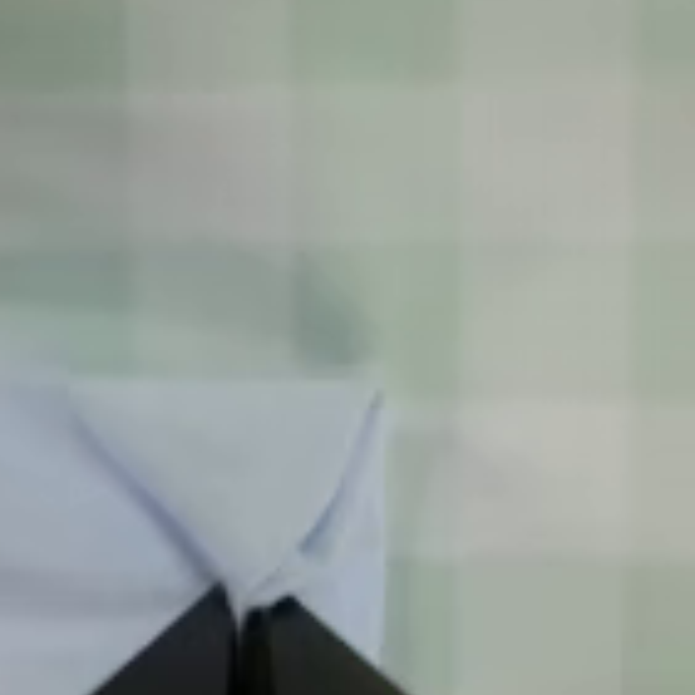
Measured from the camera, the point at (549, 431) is 29.5cm away.
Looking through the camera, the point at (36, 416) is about 29.3cm away.
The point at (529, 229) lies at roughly 28.8cm from the camera.
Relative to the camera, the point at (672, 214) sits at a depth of 28.6cm.
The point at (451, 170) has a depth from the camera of 28.6cm.
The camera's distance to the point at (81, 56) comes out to 28.8cm.
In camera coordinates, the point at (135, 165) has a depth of 28.9cm.
